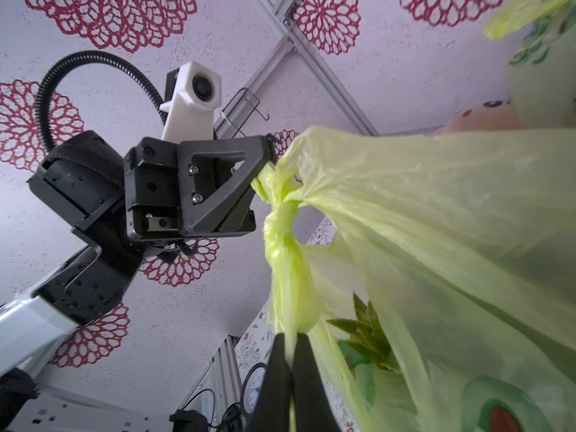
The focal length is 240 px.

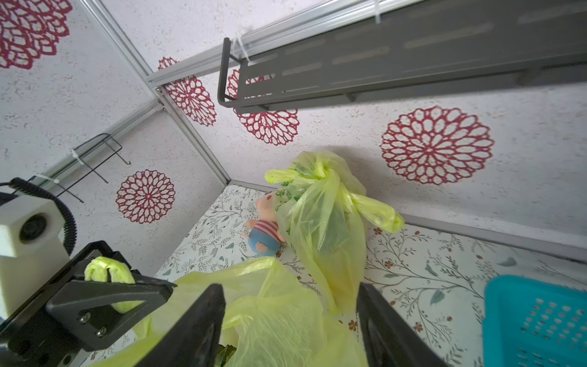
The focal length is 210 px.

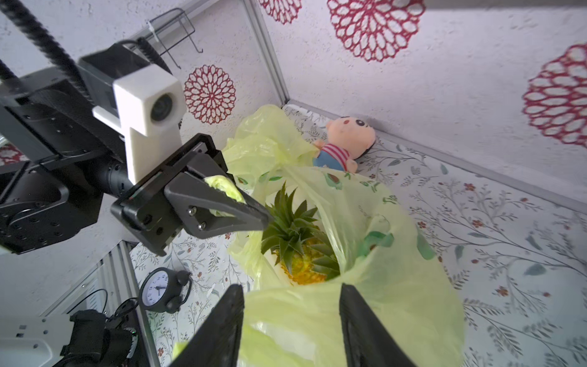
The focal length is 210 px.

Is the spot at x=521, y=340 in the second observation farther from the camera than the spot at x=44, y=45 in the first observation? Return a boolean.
false
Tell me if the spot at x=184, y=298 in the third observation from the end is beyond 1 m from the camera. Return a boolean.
false
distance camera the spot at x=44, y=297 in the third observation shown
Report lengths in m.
0.60 m
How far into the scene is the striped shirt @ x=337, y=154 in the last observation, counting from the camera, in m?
0.49 m
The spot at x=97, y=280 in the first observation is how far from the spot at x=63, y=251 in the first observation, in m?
0.46 m
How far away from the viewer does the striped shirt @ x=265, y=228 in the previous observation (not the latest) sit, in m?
0.53 m
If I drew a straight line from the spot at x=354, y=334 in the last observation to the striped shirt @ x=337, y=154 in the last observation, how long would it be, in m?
0.44 m
